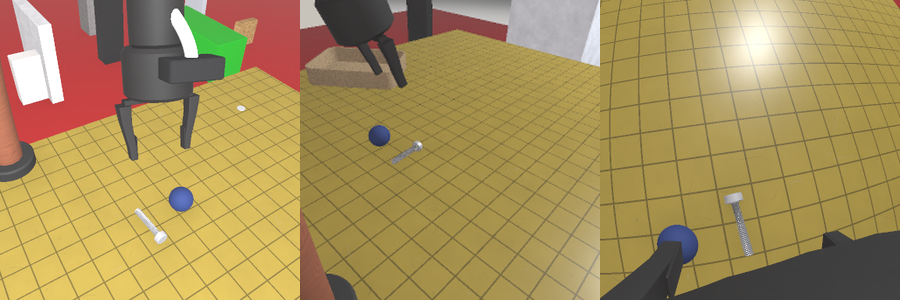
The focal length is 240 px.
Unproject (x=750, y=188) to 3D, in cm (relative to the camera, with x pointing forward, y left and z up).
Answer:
(25.8, -0.1, -4.2)

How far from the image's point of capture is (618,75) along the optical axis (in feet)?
0.878

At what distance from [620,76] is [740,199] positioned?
21.7cm

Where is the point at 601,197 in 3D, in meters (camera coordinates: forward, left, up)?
(0.222, 0.161, -0.053)

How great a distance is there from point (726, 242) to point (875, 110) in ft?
0.931

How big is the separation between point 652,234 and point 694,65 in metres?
0.213

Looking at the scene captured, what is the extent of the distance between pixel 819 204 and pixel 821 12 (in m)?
0.339

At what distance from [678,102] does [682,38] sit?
0.346 feet

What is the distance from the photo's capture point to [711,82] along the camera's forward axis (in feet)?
0.945

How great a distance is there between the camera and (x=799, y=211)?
0.855 ft

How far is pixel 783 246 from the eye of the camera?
245mm

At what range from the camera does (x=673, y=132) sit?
0.260 metres

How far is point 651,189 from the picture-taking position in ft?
0.776

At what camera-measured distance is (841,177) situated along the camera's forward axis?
0.284 metres

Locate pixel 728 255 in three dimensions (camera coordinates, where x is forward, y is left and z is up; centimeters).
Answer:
(23.2, 2.0, -11.0)

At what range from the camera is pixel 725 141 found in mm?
269

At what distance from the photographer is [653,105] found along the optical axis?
0.868ft
